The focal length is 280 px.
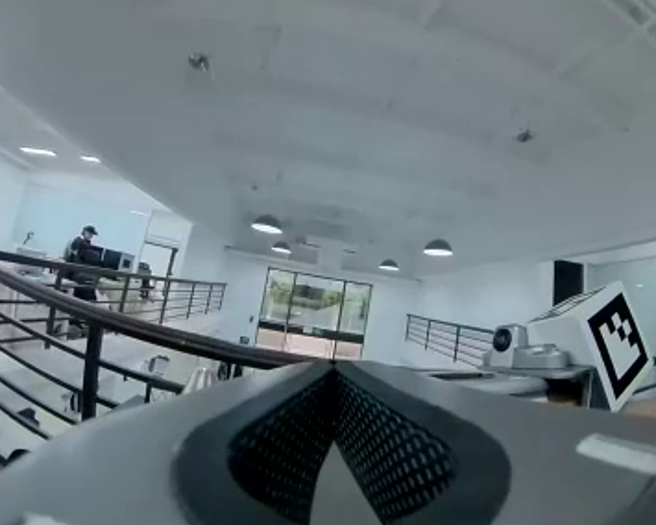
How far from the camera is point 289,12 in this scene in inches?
73.42

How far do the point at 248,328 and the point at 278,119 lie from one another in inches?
217.50

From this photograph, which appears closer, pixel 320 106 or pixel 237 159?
pixel 320 106

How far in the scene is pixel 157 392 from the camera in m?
0.768

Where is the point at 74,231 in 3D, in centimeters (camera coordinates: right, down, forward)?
(-486.7, -44.6, 427.3)

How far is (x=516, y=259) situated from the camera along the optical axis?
4.266 metres

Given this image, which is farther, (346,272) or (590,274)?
(346,272)

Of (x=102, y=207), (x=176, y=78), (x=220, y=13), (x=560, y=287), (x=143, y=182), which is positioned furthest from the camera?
(x=102, y=207)

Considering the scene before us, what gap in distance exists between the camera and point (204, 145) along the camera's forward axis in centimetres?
411.2

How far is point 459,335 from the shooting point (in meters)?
5.407

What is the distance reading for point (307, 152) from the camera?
4301 mm

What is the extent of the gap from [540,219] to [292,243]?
5.600 m

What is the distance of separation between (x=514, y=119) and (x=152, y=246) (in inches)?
250.03

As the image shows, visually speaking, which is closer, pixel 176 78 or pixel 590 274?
pixel 176 78

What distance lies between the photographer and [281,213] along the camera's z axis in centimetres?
696.8

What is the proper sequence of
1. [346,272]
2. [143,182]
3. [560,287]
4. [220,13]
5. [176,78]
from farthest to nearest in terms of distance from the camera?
[346,272] > [560,287] > [143,182] > [176,78] > [220,13]

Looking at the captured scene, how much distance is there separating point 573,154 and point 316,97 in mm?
3629

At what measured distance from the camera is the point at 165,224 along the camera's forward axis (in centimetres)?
510.4

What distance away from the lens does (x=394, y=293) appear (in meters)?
7.523

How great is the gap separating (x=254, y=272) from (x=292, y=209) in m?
2.165

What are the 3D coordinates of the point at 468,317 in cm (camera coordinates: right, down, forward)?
(298.8, 122.0, 560.1)

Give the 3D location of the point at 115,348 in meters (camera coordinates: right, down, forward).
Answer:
(-2.715, 1.172, 3.074)

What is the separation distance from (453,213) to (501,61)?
3792 millimetres
